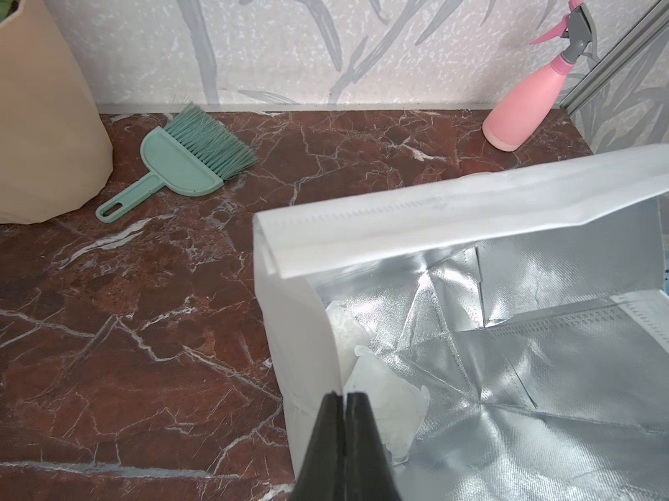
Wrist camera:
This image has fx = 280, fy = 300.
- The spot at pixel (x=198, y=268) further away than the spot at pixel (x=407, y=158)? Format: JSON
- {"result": false}
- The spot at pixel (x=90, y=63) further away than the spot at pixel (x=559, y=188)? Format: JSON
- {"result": true}
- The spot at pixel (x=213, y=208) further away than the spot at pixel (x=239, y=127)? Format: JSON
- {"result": false}
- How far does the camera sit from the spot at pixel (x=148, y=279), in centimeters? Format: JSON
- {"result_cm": 33.2}
